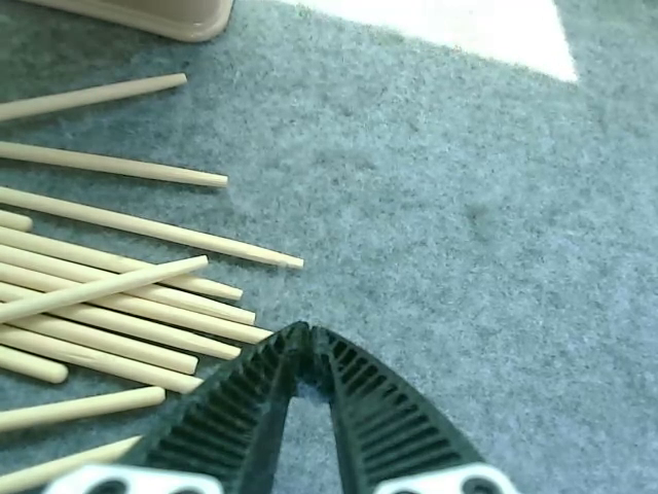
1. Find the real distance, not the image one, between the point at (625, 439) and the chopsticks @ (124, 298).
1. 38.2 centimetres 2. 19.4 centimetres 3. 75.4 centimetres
2.
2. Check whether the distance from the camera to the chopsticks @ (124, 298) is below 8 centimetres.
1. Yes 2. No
2.
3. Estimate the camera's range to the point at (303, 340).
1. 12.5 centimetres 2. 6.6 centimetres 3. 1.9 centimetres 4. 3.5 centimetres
1.
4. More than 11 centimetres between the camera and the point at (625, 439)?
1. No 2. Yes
2.
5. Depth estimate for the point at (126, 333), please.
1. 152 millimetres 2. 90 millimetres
1.
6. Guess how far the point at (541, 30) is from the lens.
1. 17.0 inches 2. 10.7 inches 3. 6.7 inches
2.
